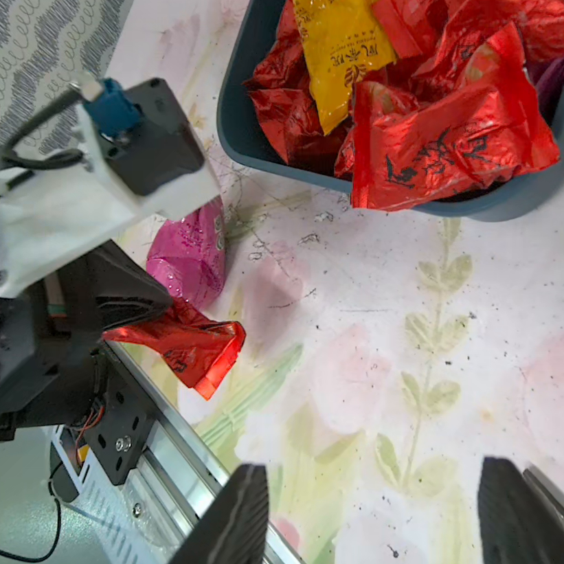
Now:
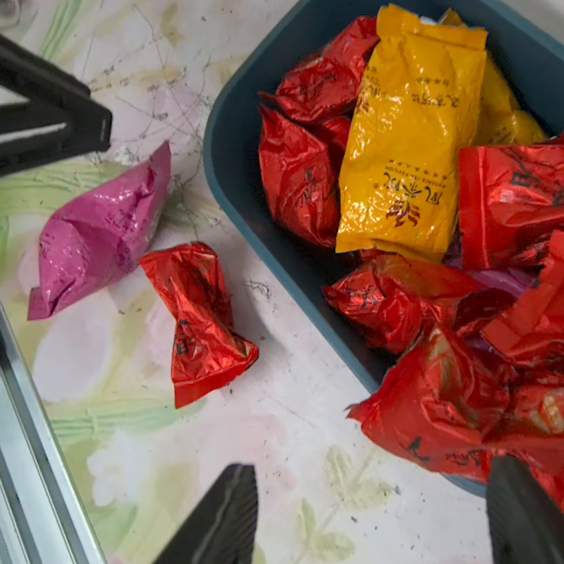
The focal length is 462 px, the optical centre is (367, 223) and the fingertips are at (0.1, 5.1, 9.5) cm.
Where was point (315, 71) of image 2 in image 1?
[277, 51]
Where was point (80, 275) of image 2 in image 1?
[180, 294]
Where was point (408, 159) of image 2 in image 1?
[341, 37]
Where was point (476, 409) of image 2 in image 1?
[409, 103]
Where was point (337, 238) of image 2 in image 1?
[322, 125]
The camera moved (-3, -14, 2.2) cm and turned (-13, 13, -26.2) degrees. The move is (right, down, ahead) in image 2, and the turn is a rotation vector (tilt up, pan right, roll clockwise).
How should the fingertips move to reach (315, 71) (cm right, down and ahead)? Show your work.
In image 1: (277, 51)
Lens distortion: small
Corrected for the turn = (277, 51) rotated by (13, -13, 26.2) degrees = (276, -147)
Shift in y = -147 - 71 = -218 px
Pixels from centre = -147 - 223 = -370 px
Depth = (focal length × move down - pixels from centre × move ahead) / shift = (462 × (-14) - (-370) × 2.2) / (-218) = (-6468 - (-814)) / (-218) = -5654 / (-218) = 25.9 cm
Right of the camera ≈ -2.9 cm
Down from the camera ≈ -7.9 cm
Offset = (right, down, depth) - fingertips = (-2.9, -7.9, 25.9) - (0.1, 5.1, 9.5) = (-3.0, -13.0, 16.4) cm
Would the fingertips close on that exact spot? no
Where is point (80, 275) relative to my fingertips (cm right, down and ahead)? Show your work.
In image 1: (180, 294)
Lens distortion: small
Corrected for the turn = (180, 294) rotated by (13, -13, 26.2) degrees = (54, 65)
Shift in y = 65 - 275 = -210 px
Pixels from centre = 65 - 223 = -158 px
Depth = (focal length × move down - pixels from centre × move ahead) / shift = (462 × (-14) - (-158) × 2.2) / (-210) = (-6468 - (-347.6)) / (-210) = -6120.4 / (-210) = 29.1 cm
Right of the camera ≈ -18.1 cm
Down from the camera ≈ 3.1 cm
Offset = (right, down, depth) - fingertips = (-18.1, 3.1, 29.1) - (0.1, 5.1, 9.5) = (-18.2, -2.0, 19.6) cm
Would the fingertips close on that exact spot? no
